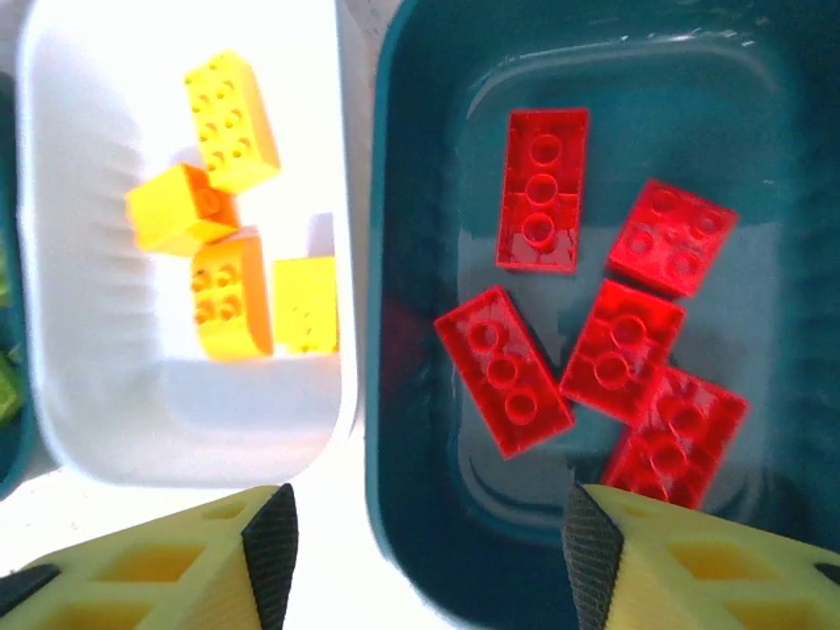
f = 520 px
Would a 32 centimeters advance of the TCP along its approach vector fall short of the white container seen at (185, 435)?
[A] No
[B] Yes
A
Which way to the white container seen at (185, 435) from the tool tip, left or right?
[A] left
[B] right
A
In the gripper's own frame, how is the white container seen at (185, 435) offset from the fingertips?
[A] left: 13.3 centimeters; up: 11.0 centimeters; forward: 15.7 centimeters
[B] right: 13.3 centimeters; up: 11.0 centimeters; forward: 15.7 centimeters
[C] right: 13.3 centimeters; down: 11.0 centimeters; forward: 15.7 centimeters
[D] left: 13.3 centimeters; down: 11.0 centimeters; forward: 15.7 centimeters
D
